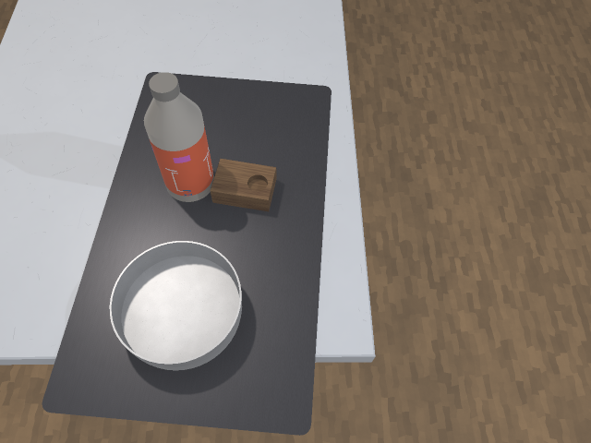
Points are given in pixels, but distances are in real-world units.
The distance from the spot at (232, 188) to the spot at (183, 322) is 0.18 meters.
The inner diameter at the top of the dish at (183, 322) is 0.14 meters.
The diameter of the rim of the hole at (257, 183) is 0.03 meters.
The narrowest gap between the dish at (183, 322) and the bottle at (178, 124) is 0.08 meters.
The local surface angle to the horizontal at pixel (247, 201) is 89 deg.
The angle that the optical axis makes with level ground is 60 deg.
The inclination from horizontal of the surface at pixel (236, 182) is 0 deg.
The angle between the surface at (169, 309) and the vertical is 90 deg.
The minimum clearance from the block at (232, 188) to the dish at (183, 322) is 0.08 meters.
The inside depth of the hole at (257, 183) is 0.01 meters.
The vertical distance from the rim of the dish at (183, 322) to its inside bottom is 0.03 meters.
